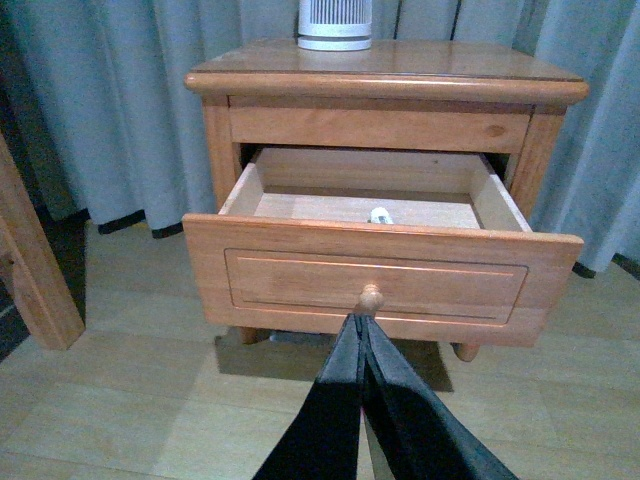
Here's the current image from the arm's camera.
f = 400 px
The medicine bottle located at (381,215) is at a depth of 0.533 metres.
Of the drawer located at (381,283) and the surface at (558,122), the lower depth value goes to the drawer located at (381,283).
The surface at (221,363) appears at a camera distance of 0.731 metres.
The scene depth at the surface at (101,197) is 1.003 metres.
Of the surface at (207,99) and the surface at (579,211), the one farther from the camera is the surface at (579,211).
The z-distance from the camera to the surface at (602,425) is 0.630 metres.
The medicine bottle located at (381,215) lies at a distance from the drawer located at (381,283) of about 0.157 metres.
The surface at (510,95) appears at a camera distance of 0.456 metres.
